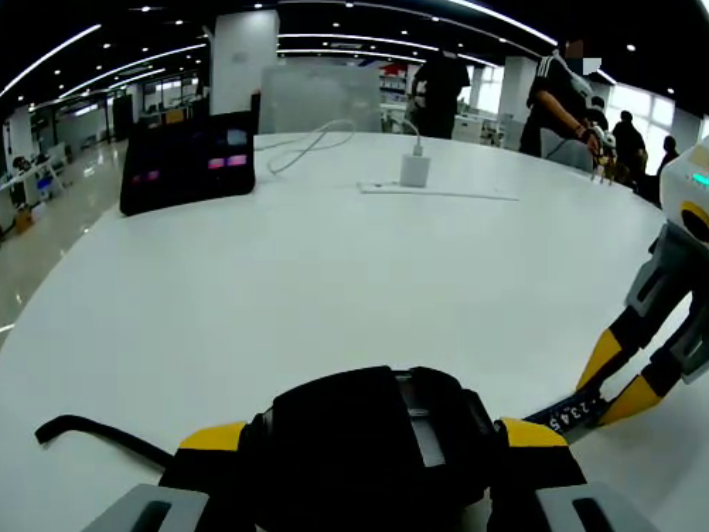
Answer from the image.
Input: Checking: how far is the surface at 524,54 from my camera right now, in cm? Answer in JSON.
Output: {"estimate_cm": 399.9}
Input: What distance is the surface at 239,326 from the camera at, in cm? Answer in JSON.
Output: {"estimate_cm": 20.8}
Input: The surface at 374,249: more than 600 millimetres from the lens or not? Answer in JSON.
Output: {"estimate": false}
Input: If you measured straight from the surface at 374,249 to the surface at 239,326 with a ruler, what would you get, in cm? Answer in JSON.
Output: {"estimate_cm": 15.9}
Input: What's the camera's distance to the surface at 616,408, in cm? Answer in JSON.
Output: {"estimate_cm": 11.7}
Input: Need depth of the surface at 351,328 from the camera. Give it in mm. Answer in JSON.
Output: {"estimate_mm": 218}
